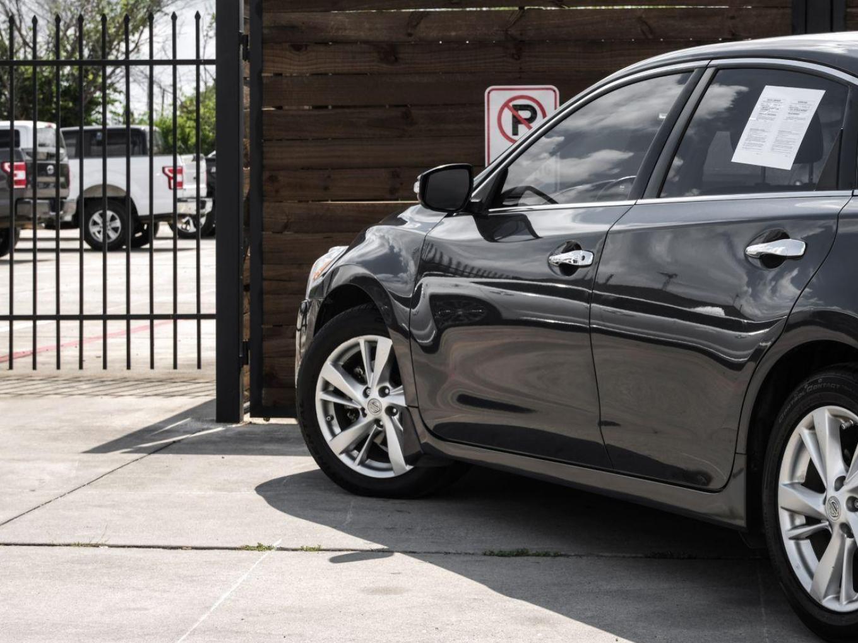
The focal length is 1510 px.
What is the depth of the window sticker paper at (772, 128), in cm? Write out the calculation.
Edge pixels: (731, 161), (825, 91)
Physical size ≈ 32.9 cm
Size in pixels = √((825 − 731)² + (161 − 91)²) = 117 px
Distance from the camera = focal length × physical size / size in pixels = 1510 × 32.9 / 117 = 424.6 cm
